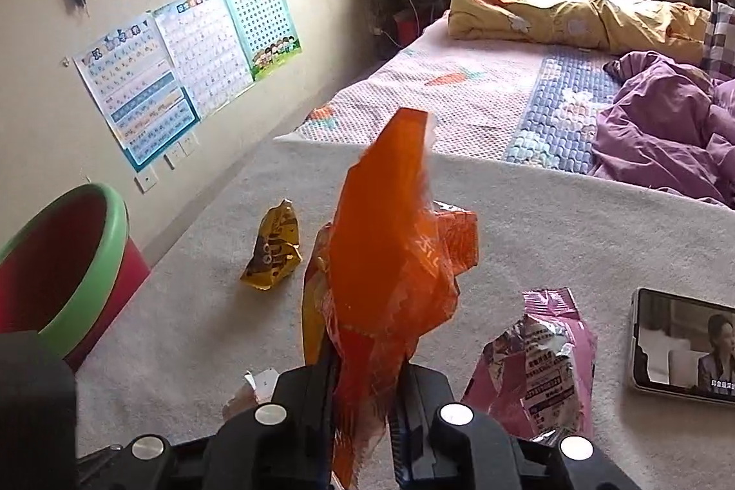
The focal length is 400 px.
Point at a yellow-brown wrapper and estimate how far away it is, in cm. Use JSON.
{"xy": [277, 248], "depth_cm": 28.5}
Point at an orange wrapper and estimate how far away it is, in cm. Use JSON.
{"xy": [384, 266], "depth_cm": 7.7}
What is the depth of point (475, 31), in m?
1.367
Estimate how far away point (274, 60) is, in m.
1.857
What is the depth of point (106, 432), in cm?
22.5
